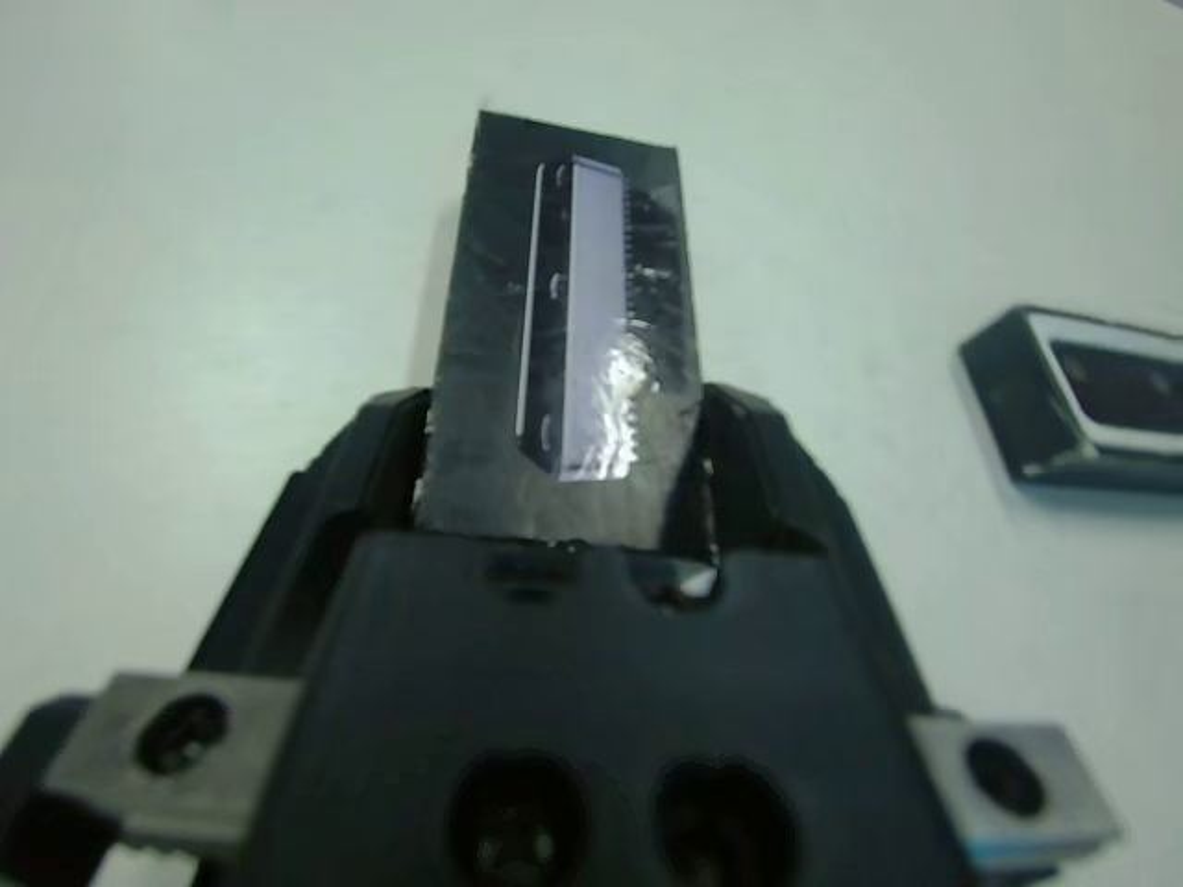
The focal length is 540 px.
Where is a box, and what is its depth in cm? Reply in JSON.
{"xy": [568, 387], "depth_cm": 10.4}
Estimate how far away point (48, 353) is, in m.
0.12
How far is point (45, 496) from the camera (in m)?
0.11
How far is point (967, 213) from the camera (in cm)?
22.4
